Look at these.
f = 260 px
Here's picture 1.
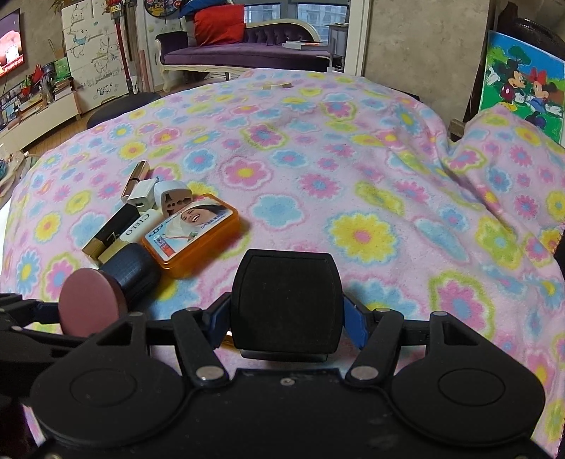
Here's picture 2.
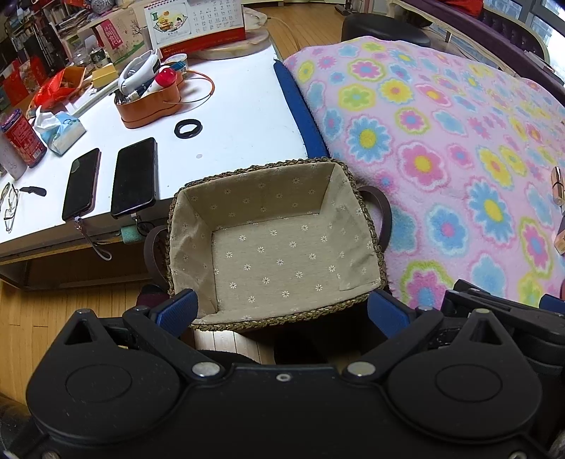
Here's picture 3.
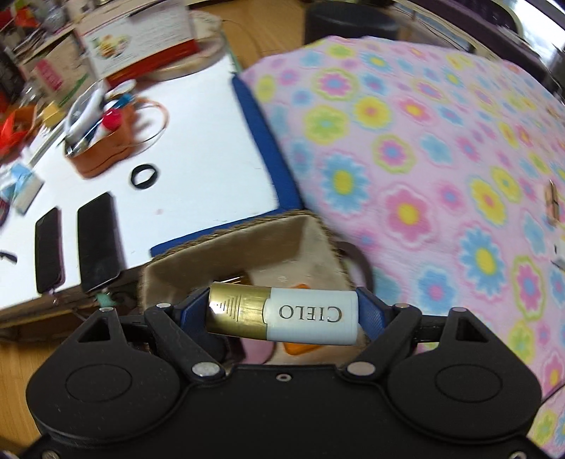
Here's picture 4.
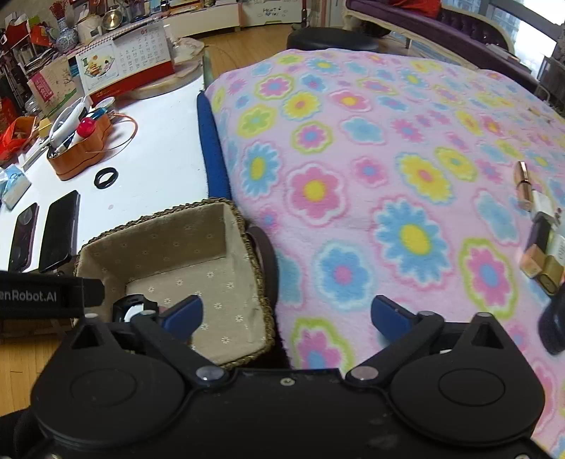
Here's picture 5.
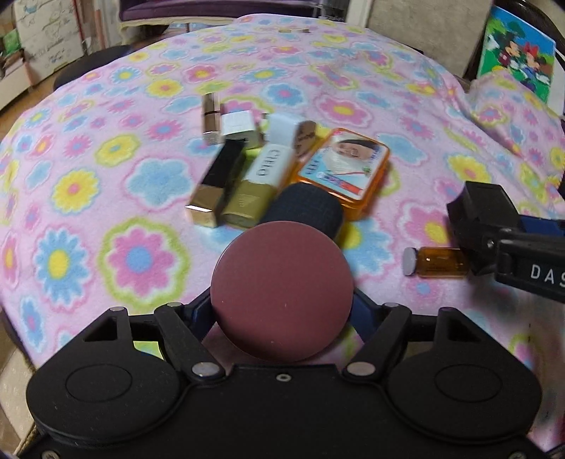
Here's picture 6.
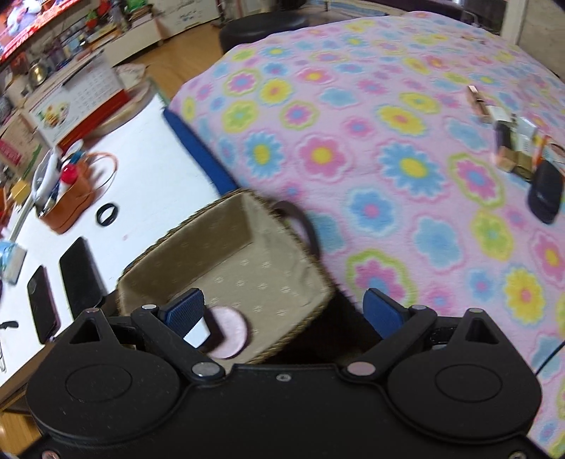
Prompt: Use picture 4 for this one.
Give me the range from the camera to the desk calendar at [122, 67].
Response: 0.461 metres

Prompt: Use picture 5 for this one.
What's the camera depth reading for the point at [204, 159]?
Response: 0.225 metres

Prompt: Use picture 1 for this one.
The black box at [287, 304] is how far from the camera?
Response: 0.128 metres

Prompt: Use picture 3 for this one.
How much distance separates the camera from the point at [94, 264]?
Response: 0.301 metres

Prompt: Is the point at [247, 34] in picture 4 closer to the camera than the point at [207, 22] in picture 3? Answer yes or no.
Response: No

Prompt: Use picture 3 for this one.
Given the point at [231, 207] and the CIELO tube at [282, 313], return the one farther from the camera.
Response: The point at [231, 207]

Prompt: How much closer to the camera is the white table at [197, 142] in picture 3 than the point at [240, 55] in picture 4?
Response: 1.030 metres

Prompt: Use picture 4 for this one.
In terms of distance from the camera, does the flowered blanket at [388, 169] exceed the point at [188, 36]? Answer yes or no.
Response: No

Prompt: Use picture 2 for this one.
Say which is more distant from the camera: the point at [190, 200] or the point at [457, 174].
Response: The point at [190, 200]

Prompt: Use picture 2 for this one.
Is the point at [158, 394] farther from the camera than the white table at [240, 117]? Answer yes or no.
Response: No

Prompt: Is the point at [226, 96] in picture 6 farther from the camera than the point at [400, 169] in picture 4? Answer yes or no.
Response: Yes

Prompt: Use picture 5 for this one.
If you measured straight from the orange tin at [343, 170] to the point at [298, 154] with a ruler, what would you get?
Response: 0.052 metres

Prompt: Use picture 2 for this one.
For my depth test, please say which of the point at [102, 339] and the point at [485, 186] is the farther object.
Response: The point at [485, 186]

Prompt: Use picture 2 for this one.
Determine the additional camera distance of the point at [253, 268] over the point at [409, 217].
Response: 0.102 metres

